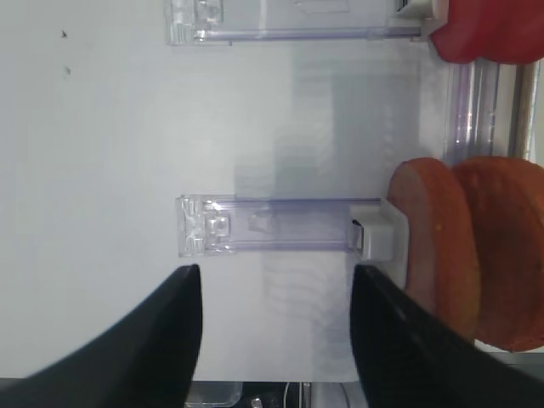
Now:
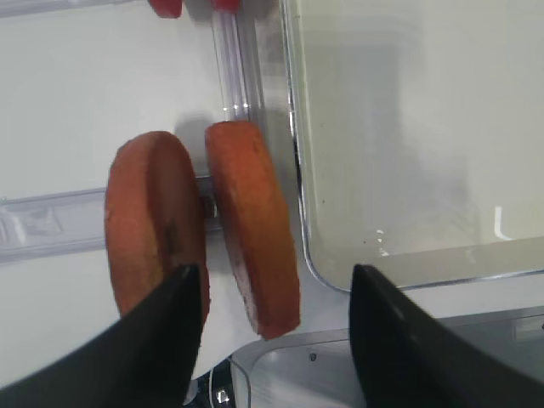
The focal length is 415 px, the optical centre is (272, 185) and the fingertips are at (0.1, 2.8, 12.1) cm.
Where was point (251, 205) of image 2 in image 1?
out of view
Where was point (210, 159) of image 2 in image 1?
[478, 187]
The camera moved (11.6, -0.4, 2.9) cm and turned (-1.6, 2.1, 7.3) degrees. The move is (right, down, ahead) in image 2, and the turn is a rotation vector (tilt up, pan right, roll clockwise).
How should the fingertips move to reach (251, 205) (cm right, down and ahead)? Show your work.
Match in image 1: out of view, so can't triangulate
Estimated depth ~ 13.9 cm
Right of the camera = (x - centre x) * depth / focal length = (251 - 272) * 13.9 / 415 = -0.7 cm
Down from the camera = (y - centre y) * depth / focal length = (205 - 185) * 13.9 / 415 = 0.7 cm
From the fingertips = (right, down, depth) - fingertips = (-0.7, 0.7, 13.9) - (0.1, 2.8, 12.1) = (-0.8, -2.1, 1.8) cm
Is that point where the fingertips would close? no
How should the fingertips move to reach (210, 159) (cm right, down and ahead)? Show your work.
Match in image 1: (478, 187)
Lens distortion: small
With the camera's turn undone = (478, 187) rotated by (1.6, -2.1, -7.3) degrees = (458, 151)
Parallax in x = 458 - 210 = 248 px
Pixels from centre = 458 - 272 = 186 px
Depth = (focal length * move right - pixels from centre * move ahead) / parallax = (415 * 11.6 - 186 * 2.9) / 248 = (4814 - 539.4) / 248 = 4274.6 / 248 = 17.2 cm
Right of the camera = (x - centre x) * depth / focal length = (210 - 272) * 17.2 / 415 = -2.6 cm
Down from the camera = (y - centre y) * depth / focal length = (159 - 185) * 17.2 / 415 = -1.1 cm
From the fingertips = (right, down, depth) - fingertips = (-2.6, -1.1, 17.2) - (0.1, 2.8, 12.1) = (-2.7, -3.9, 5.1) cm
Is that point where the fingertips would close? no
